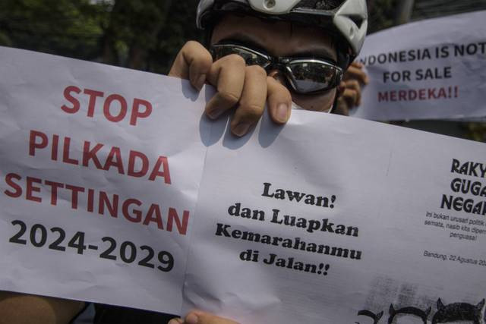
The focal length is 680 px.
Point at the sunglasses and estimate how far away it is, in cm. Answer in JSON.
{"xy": [288, 66], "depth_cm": 67.9}
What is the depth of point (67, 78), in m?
0.592
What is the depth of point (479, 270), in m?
0.605
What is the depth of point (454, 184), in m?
0.603
